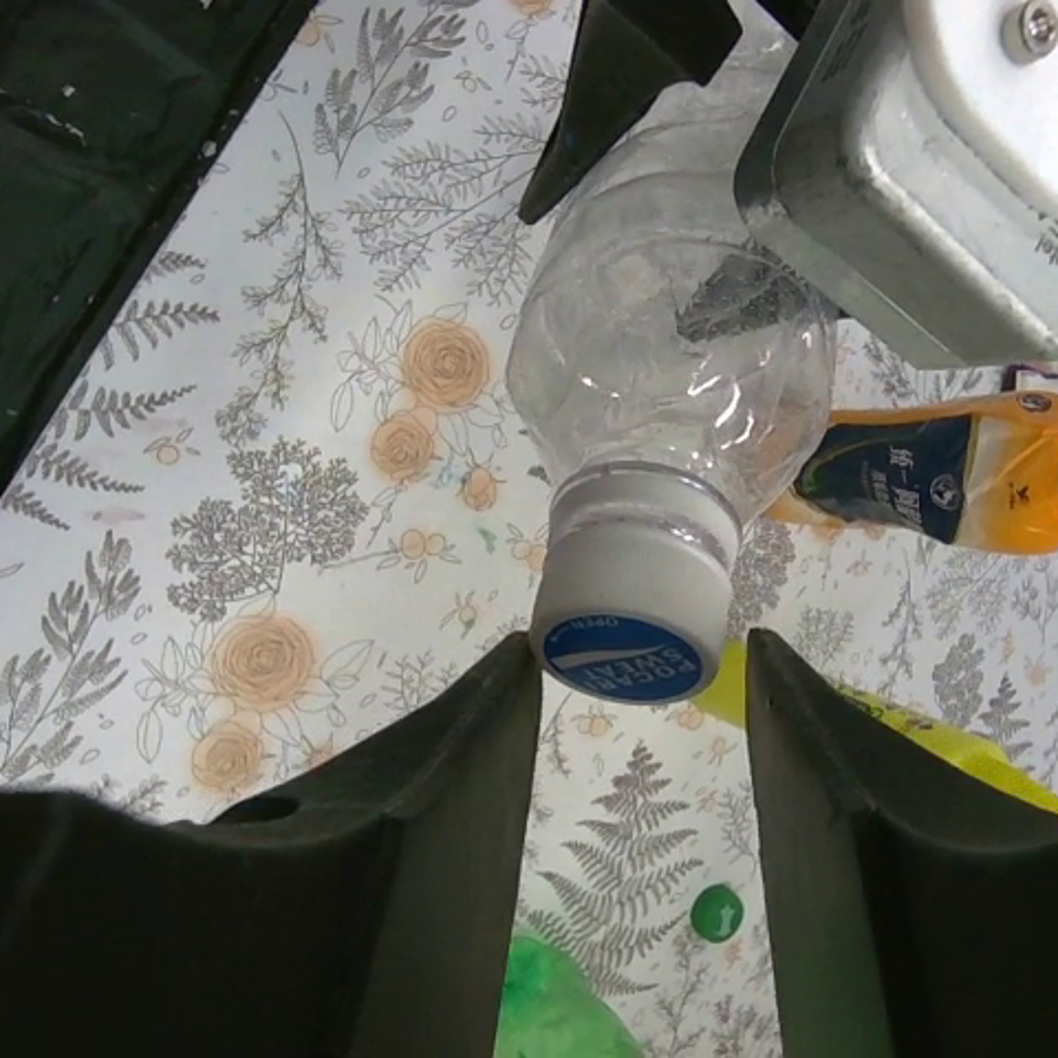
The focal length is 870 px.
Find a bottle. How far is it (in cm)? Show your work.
Position in the image: (1006, 472)
Edge pixels: (976, 397), (976, 547)
Size in the image = 547 - 397 = 150 px
Actual size ≈ 5.9 cm
Distance from the camera = focal length * actual size / size in the image = 870 * 5.9 / 150 = 34.2 cm
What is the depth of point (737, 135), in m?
0.166
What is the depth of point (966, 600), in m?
0.580
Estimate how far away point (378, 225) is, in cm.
35.9
